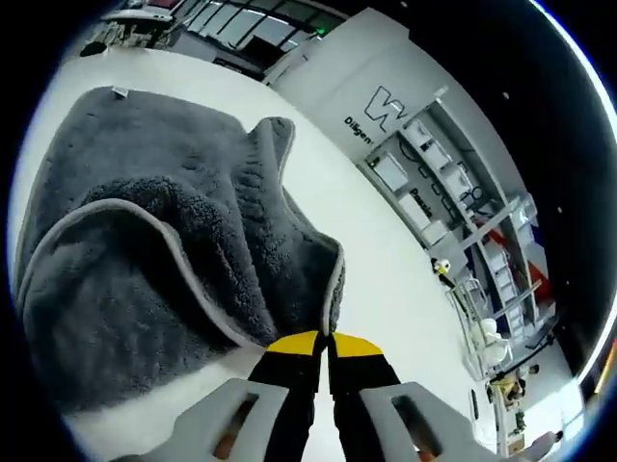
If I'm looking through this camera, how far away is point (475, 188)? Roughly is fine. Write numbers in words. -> two hundred eighteen centimetres
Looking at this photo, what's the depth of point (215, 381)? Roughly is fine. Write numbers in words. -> nine centimetres
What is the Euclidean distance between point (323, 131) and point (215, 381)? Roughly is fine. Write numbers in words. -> two hundred eighty-nine centimetres
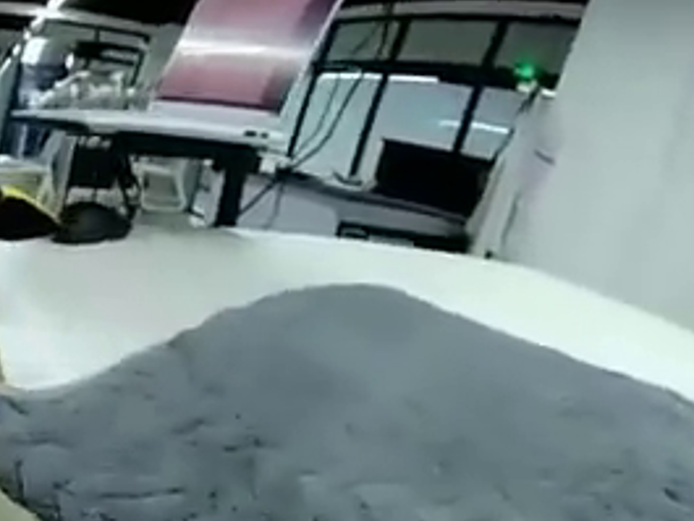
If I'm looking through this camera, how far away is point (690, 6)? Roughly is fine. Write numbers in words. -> two hundred forty-one centimetres
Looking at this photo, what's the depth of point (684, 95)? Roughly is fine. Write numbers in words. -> two hundred forty-one centimetres
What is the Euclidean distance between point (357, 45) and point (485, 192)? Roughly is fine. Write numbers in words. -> two hundred ninety-three centimetres
